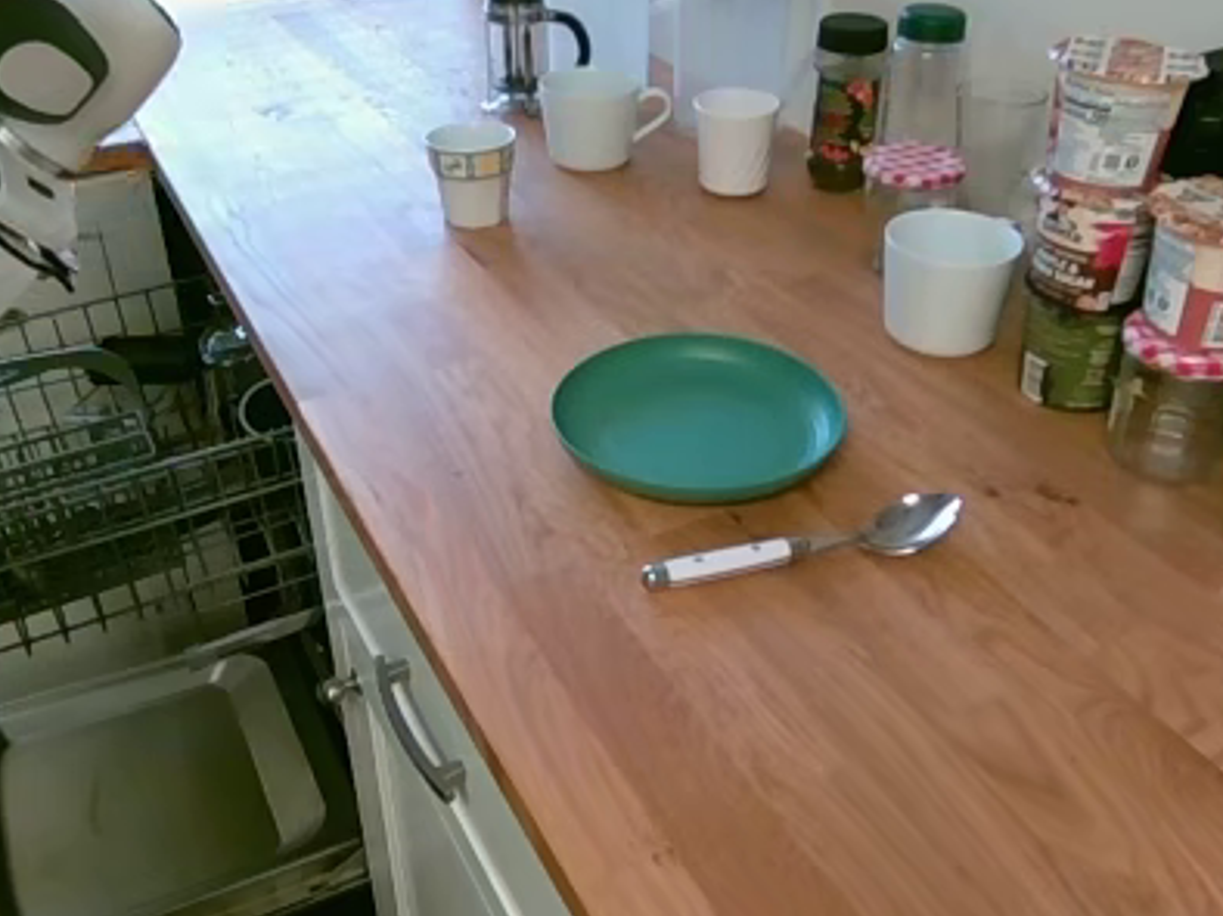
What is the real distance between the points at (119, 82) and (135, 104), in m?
0.03
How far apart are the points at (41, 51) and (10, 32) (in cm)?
2.3
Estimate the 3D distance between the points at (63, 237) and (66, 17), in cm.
15.1
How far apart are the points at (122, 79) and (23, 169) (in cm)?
9.1
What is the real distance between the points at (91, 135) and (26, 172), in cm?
5.1
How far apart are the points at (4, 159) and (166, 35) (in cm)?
13.7
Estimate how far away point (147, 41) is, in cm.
82.6
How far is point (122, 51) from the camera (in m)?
0.82
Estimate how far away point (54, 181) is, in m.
0.85
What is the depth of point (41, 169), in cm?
83.5
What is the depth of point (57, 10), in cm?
75.2
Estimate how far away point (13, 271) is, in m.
0.81
